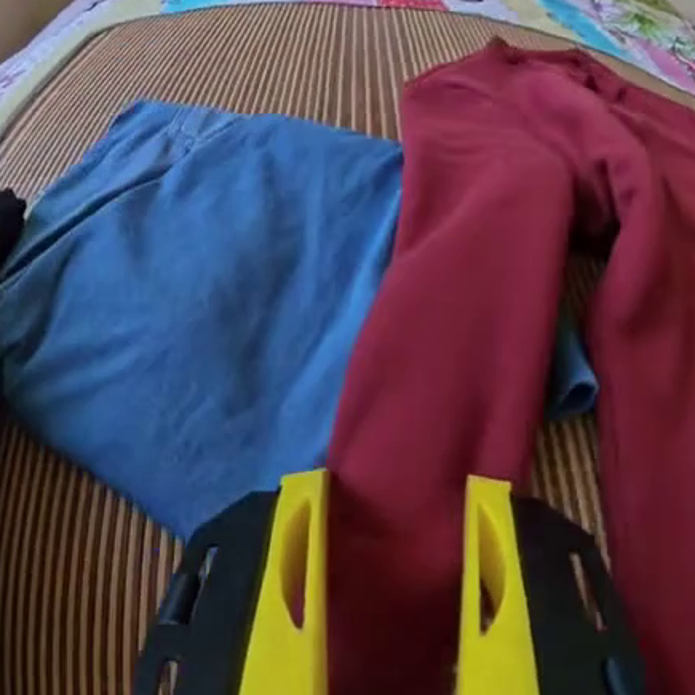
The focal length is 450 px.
Checking the surface at column 168, row 245 against the surface at column 95, row 336, the one with less depth is the surface at column 95, row 336.
The direct distance between the surface at column 168, row 245 and the surface at column 355, row 213 works out to 99 millimeters.
The distance between the lens and the surface at column 146, row 186 is 247 millimeters.
From the look of it, the surface at column 355, row 213 is 253 millimeters from the camera.
